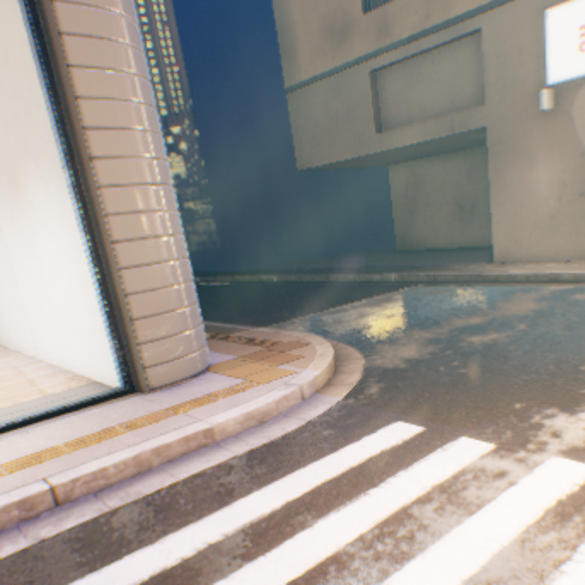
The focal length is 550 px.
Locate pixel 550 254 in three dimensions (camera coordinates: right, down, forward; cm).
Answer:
(618, -86, 1264)

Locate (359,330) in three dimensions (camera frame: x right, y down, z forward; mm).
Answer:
(1168, 688, 9246)

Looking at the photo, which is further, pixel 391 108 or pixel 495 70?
pixel 391 108

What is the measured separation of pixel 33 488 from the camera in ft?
13.9

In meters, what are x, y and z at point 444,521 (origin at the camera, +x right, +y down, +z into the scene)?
(0.94, 1.42, 3.12)

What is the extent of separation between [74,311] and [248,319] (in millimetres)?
4816

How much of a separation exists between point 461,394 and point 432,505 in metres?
2.16

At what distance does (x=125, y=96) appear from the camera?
638cm

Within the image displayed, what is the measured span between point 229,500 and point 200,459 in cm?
89

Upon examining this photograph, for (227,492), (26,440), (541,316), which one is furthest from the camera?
(541,316)

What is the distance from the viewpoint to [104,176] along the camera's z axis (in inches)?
244

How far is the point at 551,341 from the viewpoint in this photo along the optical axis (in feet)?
21.9

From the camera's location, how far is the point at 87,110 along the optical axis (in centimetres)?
613

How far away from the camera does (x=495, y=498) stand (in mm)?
3256

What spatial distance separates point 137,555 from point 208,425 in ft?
5.52

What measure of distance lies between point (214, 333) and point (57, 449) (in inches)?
190

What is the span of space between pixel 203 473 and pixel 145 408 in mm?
1632

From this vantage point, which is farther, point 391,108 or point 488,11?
point 391,108

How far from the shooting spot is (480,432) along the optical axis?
431 cm

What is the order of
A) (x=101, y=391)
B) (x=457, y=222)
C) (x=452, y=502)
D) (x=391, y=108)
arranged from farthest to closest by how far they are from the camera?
1. (x=457, y=222)
2. (x=391, y=108)
3. (x=101, y=391)
4. (x=452, y=502)

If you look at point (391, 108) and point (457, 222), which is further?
point (457, 222)

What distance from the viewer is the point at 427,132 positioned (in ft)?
49.4

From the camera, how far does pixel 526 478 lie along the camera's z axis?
3.44 meters
